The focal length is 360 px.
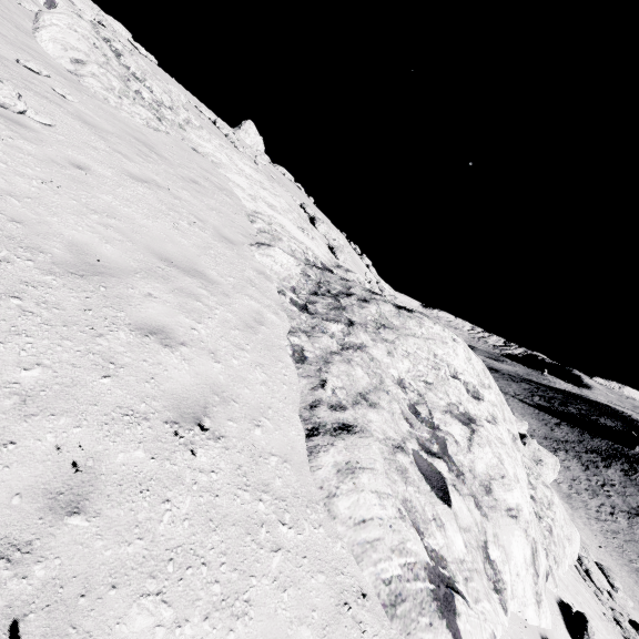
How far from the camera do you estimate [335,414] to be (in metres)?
5.57

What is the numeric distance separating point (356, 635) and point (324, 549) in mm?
739

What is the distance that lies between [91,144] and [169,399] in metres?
6.74

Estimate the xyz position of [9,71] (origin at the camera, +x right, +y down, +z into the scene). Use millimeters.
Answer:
(-6717, -5373, 7649)

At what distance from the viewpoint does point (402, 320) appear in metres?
9.31

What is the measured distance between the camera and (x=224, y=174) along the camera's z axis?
1355cm

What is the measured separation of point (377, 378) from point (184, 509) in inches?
191

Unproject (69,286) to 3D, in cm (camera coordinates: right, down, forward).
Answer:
(-280, -37, 398)

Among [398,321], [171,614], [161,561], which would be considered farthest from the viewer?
[398,321]

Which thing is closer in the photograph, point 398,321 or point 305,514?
point 305,514

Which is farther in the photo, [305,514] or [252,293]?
[252,293]

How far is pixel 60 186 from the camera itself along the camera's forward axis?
5348mm

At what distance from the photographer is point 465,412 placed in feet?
27.1

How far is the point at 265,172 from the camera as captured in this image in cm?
2184

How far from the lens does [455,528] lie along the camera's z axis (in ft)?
17.8

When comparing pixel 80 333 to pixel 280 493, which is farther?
pixel 280 493

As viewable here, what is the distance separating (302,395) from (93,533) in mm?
3476

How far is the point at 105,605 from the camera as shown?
2260 millimetres

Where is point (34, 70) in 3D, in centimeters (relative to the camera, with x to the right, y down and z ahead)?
(-682, -597, 847)

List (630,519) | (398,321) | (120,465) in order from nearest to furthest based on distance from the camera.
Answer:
(120,465), (398,321), (630,519)

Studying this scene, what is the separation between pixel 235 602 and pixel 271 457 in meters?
1.52

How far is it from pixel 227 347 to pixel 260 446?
1.59 metres

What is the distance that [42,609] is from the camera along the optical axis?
205cm
